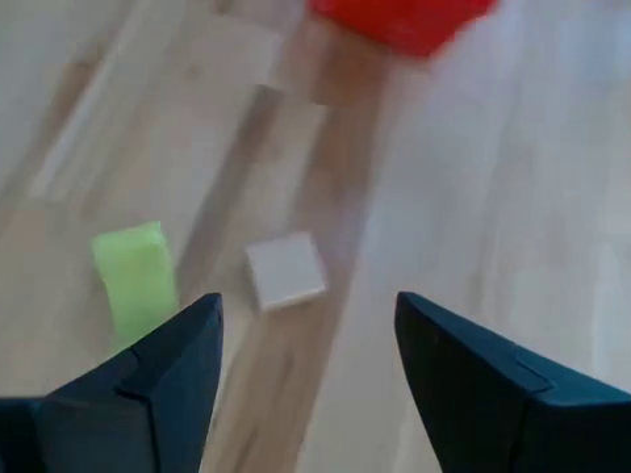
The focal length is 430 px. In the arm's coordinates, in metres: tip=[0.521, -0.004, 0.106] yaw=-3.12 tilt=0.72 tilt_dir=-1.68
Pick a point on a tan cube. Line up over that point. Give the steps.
Tan cube: pixel (285, 271)
Where the gripper would land: (271, 350)
Offset right in the image ≈ 0.003 m
Offset up in the image ≈ 0.032 m
Image right, in the arm's axes = (cos(yaw), sin(yaw)) = (cos(-3.12), sin(-3.12)) = (-1.000, -0.022)
Image up, in the arm's axes = (-sin(yaw), cos(yaw)) = (0.022, -1.000)
Move = offset right × image right + offset up × image up = 0.003 × (-1.000, -0.022) + 0.032 × (0.022, -1.000) = (-0.002, -0.032) m
Goal = tip + move = (0.521, -0.004) + (-0.002, -0.032) = (0.519, -0.036) m
Length of the move = √((-0.002)² + (-0.032)²) = 0.032 m
Lined up before moving (within 0.02 m)? 0.032 ≥ 0.02, so no
